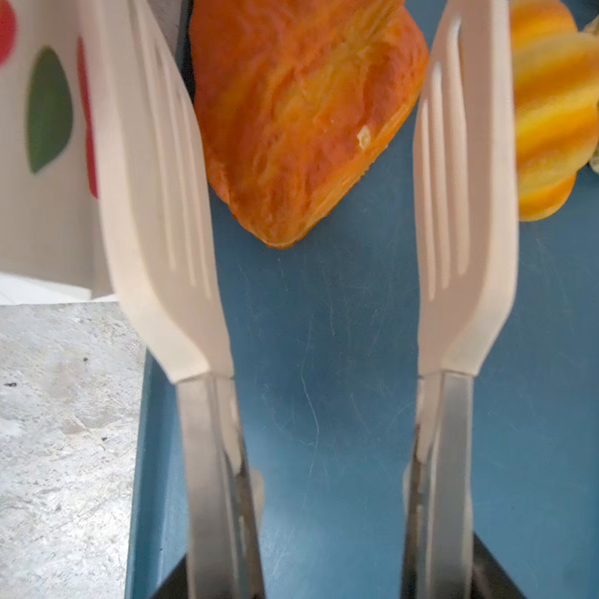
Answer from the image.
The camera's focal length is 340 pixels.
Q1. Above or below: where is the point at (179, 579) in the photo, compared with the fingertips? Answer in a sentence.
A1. The point at (179, 579) appears below the fingertips in the photo.

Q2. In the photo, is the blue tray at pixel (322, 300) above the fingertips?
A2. Yes.

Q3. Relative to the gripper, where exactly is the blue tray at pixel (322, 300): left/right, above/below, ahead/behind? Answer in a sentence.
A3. You'd move 0.2 centimeters left, 2.5 centimeters up and 8.3 centimeters forward.

